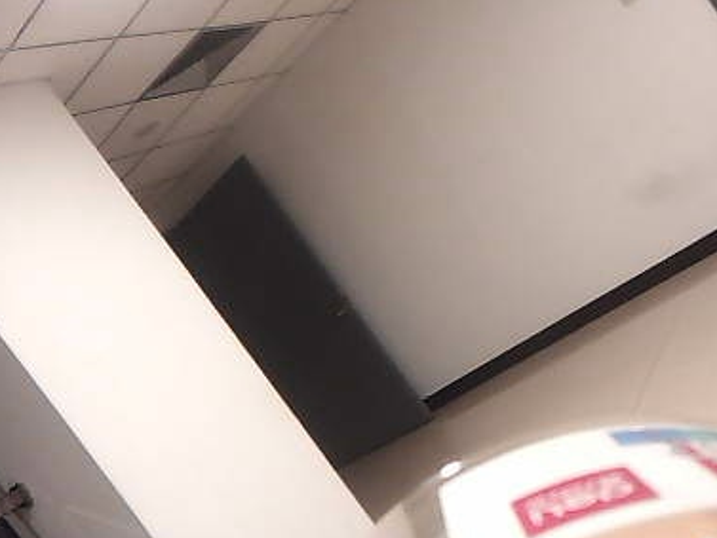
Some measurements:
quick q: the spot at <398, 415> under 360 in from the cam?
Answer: yes
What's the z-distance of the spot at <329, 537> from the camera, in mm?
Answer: Somewhere near 3449 mm.
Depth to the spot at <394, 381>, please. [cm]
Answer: It's roughly 543.2 cm from the lens.
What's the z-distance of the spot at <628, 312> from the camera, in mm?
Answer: Roughly 4559 mm from the viewpoint.
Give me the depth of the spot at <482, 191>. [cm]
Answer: 499.4 cm.
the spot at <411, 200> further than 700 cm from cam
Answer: no
